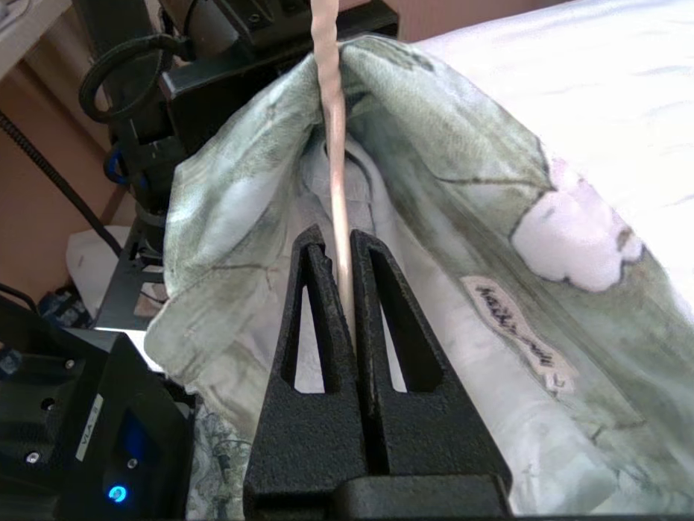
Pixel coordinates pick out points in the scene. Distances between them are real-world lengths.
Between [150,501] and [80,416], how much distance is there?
17.5 centimetres

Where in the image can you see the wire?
(331, 104)

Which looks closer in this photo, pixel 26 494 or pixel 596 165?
pixel 26 494

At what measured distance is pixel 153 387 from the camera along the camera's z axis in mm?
388

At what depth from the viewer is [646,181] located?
0.48 meters

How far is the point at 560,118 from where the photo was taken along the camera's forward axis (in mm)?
572

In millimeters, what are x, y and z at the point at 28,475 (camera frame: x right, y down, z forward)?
(-175, 119, 246)

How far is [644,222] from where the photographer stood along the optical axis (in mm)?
445

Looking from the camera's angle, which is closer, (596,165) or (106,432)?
(106,432)

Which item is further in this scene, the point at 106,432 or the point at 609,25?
the point at 609,25

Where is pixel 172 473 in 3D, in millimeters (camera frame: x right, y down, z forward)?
(-169, 206, 447)

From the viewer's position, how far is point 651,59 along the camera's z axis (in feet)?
1.92

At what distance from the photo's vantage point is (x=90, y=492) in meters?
0.29

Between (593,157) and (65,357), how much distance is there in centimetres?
52.1

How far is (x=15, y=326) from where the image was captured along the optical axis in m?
0.28

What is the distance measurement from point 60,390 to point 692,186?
539mm

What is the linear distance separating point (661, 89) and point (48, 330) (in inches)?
24.95

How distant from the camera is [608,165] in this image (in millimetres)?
506
